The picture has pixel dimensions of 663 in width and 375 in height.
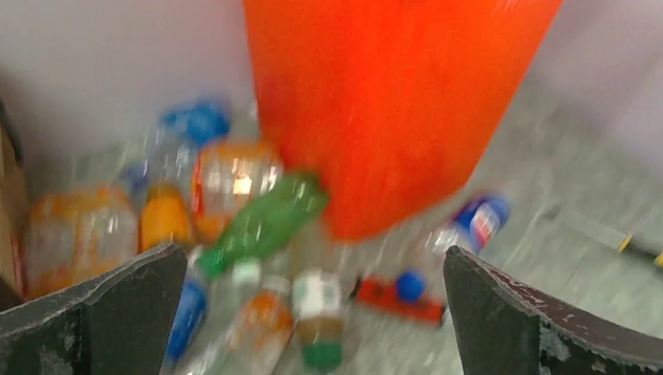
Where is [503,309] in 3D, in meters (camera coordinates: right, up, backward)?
(0.037, -0.027, -0.097)

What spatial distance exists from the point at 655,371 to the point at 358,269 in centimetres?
50.3

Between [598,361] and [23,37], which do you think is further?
[23,37]

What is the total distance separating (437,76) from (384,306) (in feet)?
0.834

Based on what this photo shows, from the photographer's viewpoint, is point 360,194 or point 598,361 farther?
point 360,194

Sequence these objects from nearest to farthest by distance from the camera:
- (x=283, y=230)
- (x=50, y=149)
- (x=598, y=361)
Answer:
(x=598, y=361) < (x=283, y=230) < (x=50, y=149)

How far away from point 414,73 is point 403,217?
248mm

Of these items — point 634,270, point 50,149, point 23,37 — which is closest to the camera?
point 23,37

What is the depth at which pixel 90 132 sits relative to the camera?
2.101 feet

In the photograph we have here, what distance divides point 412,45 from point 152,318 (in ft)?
0.968

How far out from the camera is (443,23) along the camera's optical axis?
13.92 inches

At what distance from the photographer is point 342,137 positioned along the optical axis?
0.435 meters

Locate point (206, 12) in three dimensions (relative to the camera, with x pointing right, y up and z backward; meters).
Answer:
(-0.168, 0.235, -0.610)

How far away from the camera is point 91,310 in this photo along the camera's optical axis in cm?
9.1

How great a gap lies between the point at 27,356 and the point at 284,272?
0.434 meters

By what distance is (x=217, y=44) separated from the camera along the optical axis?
651 mm

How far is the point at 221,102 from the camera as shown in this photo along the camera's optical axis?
0.712 m

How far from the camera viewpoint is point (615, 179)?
689 millimetres

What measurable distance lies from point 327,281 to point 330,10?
10.50 inches

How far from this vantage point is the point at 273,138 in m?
0.632

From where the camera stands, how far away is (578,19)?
0.775 meters

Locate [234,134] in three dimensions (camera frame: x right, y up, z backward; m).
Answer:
(-0.146, 0.080, -0.687)

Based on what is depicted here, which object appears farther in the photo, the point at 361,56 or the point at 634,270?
the point at 634,270
